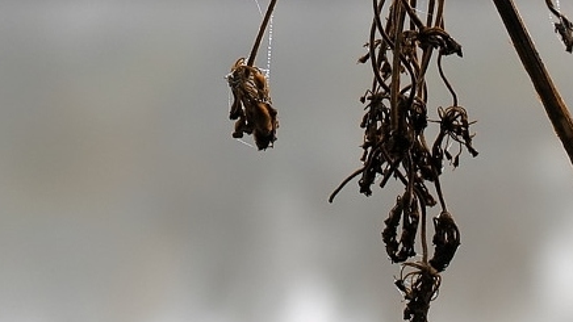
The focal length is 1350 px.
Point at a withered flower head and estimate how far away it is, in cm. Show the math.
Position in the image: (251, 105)
Endpoints: (239, 58), (263, 149)
Apparent size = sqrt((263 - 239)^2 + (149 - 58)^2) = 94 px
Physical size ≈ 2.0 cm
Depth = focal length * physical size / apparent size = 1350 * 2.0 / 94 = 28.7 cm
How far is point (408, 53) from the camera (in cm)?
28.5
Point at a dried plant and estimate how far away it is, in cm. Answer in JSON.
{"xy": [415, 80], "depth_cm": 28.5}
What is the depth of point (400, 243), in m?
0.304
